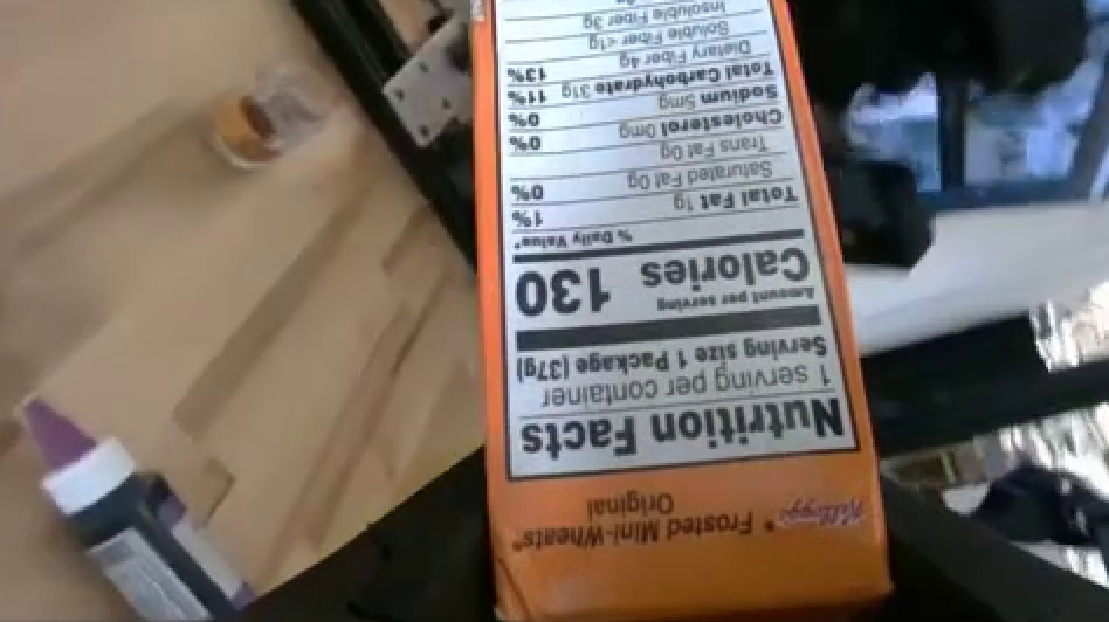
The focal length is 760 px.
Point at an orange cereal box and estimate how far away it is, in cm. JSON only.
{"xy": [653, 260], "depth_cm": 8.4}
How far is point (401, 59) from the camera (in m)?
0.564
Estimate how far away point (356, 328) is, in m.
0.457
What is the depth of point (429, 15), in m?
0.643
